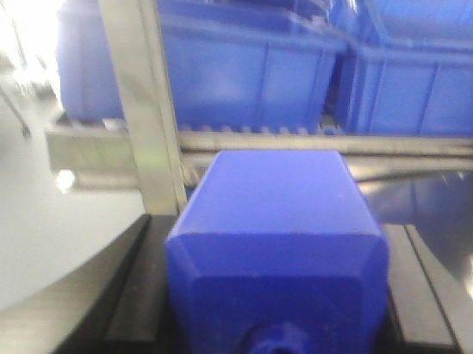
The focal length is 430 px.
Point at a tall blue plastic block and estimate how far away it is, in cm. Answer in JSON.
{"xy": [278, 251], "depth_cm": 7.5}
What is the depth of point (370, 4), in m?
0.74
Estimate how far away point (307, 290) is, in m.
0.07
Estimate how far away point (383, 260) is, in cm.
7.7
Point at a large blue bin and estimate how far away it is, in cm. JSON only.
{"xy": [250, 69], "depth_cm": 70.6}
